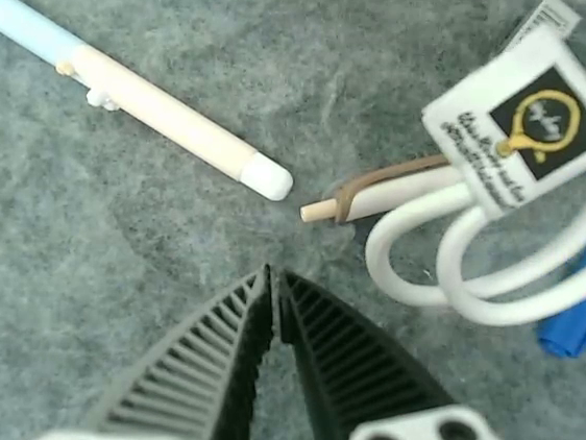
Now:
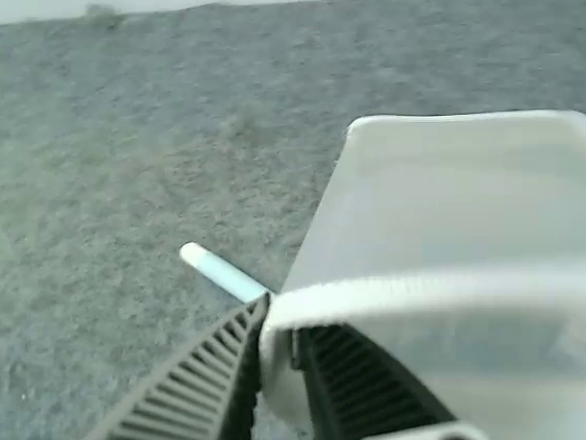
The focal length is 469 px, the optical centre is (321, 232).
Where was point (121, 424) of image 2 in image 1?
on the gripper
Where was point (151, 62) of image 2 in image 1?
out of view
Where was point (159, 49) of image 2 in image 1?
out of view
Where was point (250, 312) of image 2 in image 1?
on the gripper
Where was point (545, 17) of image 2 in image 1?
out of view
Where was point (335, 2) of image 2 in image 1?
out of view
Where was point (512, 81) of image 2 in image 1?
out of view
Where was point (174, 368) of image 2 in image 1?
on the gripper
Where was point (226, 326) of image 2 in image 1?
on the gripper
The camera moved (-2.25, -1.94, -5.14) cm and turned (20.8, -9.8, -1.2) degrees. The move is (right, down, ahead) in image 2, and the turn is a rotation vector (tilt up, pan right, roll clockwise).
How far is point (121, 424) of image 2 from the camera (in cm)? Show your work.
Match in image 1: it moves with the camera, so can't triangulate
Depth ~ 8.0 cm
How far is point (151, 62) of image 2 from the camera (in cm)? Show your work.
Match in image 1: out of view, so can't triangulate
Depth ~ 39.2 cm
